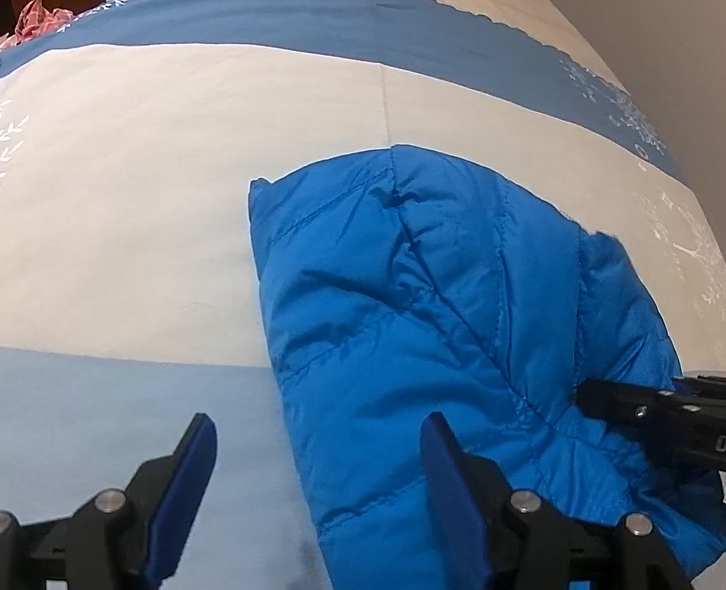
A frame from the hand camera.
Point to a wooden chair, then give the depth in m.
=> wooden chair not found
